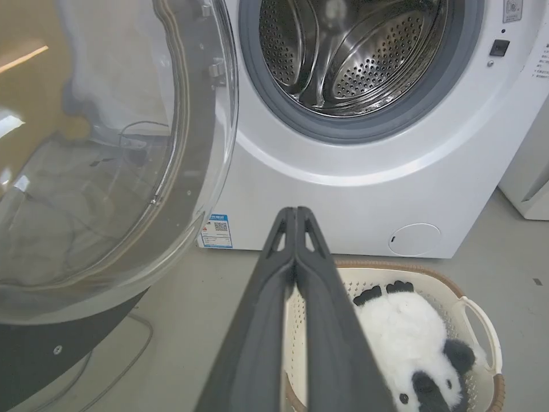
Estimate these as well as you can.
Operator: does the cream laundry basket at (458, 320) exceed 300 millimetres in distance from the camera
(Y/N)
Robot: Y
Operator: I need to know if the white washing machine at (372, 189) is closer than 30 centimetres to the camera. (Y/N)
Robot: N
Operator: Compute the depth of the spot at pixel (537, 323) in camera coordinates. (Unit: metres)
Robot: 0.534 metres
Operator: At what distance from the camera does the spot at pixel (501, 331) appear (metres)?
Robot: 0.527 metres
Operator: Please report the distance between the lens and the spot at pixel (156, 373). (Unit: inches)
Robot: 20.2 inches
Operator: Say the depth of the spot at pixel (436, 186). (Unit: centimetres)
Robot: 50.4 centimetres
